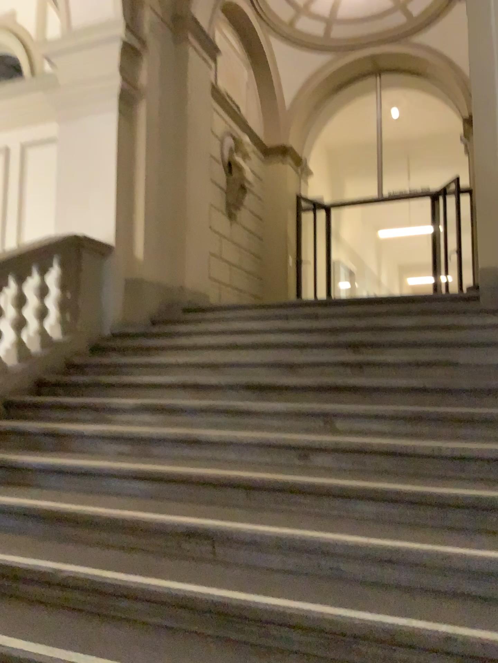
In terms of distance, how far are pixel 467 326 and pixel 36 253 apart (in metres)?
3.30

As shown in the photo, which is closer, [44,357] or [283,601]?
[283,601]

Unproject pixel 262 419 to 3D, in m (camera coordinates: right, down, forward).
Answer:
(0.07, 0.53, 3.25)

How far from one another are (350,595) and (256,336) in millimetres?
2698

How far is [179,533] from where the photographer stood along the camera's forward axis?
2396 mm

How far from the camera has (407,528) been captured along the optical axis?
7.16ft

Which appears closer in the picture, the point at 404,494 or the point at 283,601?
the point at 283,601

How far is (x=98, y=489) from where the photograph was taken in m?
2.76

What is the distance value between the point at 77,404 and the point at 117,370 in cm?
59

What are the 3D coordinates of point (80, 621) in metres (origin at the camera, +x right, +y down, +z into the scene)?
(-0.61, 1.05, 2.00)

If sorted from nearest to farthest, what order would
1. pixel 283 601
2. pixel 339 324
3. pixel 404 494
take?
pixel 283 601 → pixel 404 494 → pixel 339 324

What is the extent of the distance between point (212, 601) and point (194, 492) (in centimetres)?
78

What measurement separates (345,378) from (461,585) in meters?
1.74

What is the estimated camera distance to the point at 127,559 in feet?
7.26

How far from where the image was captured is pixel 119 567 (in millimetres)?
2154

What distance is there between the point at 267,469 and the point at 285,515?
1.25 feet

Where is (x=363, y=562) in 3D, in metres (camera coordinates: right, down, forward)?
(0.42, 0.86, 2.05)

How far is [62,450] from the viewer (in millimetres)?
3160

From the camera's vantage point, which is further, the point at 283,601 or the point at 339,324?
the point at 339,324

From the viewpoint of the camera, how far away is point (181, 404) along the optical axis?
11.7 ft

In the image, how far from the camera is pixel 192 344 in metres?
4.55

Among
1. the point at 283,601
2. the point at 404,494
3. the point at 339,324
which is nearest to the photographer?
the point at 283,601

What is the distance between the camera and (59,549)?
2.33m
